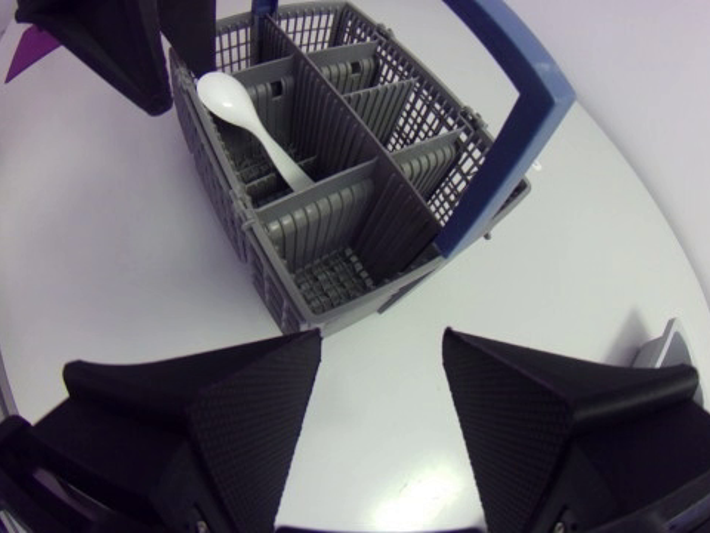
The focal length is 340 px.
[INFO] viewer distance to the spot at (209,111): 16.7 centimetres.
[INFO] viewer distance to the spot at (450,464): 22.2 centimetres.
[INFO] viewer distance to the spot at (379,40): 21.2 centimetres.
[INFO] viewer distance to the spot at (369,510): 19.9 centimetres.
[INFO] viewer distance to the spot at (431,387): 24.2 centimetres.
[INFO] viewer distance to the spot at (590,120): 44.7 centimetres.
